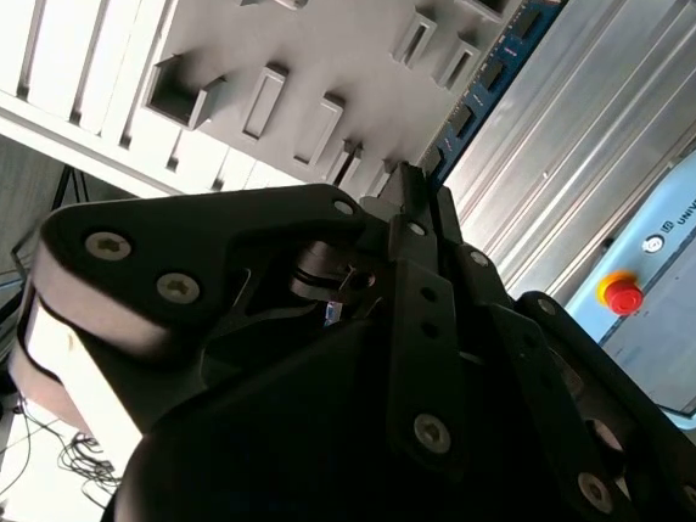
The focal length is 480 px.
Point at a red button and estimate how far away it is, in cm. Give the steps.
Position in the image: (622, 293)
Edges: (613, 283), (634, 312)
Apparent size = √((634 − 613)² + (312 − 283)²) = 36 px
Actual size ≈ 3.0 cm
Distance = focal length × actual size ÷ apparent size = 480 × 3.0 ÷ 36 = 40.0 cm
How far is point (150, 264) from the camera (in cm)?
7.6
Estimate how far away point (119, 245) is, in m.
0.08
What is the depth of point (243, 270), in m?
0.10
